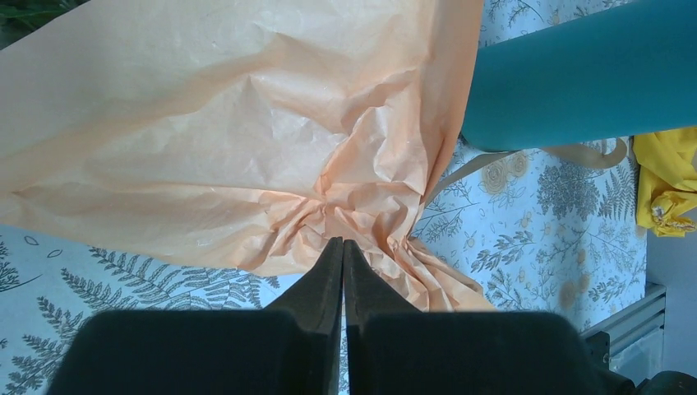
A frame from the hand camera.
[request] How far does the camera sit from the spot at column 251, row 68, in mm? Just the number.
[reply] 170
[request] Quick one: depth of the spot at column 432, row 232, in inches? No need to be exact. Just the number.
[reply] 13
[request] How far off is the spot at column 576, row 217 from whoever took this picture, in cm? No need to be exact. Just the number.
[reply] 46
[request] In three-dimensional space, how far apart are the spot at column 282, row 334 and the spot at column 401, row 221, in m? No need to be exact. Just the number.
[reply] 0.21
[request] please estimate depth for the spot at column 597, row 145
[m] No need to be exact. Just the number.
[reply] 0.47
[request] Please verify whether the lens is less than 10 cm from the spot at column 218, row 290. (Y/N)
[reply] N
